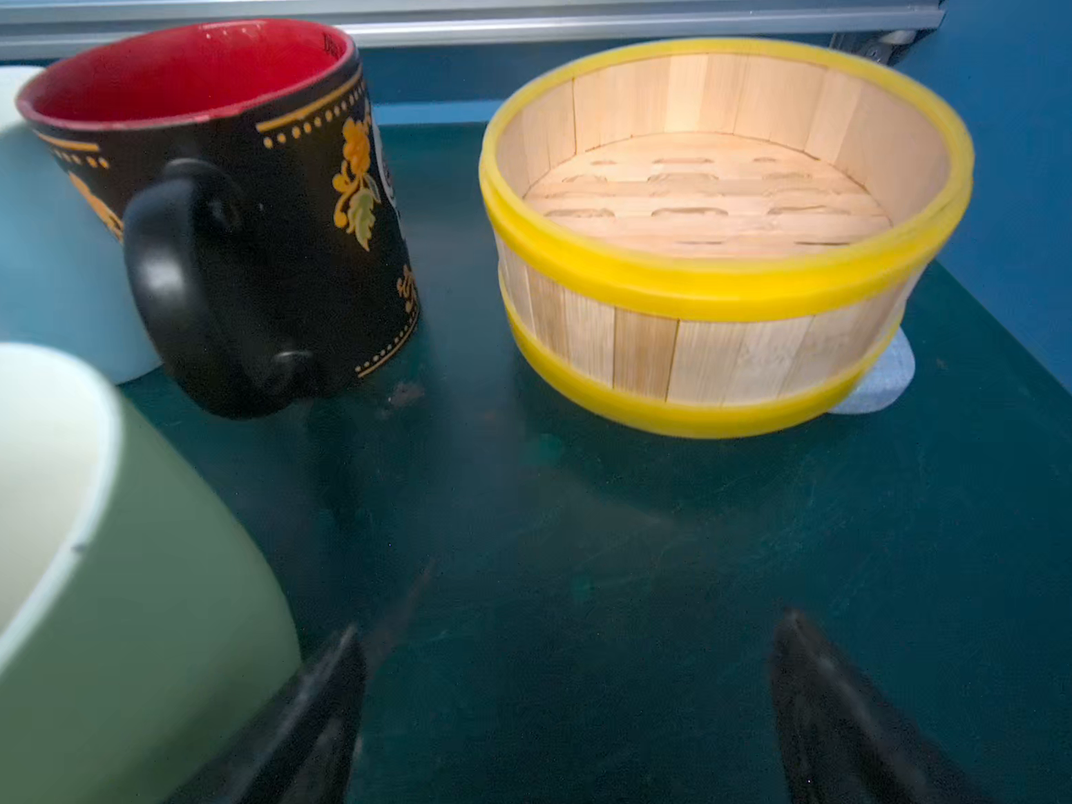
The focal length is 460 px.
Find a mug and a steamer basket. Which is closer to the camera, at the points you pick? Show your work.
Mug: at (211, 133), depth ≈ 13.6 cm
Steamer basket: at (726, 191), depth ≈ 21.1 cm
Compare the depths: 13.6 < 21.1
Closer: mug
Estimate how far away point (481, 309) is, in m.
0.247
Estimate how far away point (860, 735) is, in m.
0.069
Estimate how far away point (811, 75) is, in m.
0.205
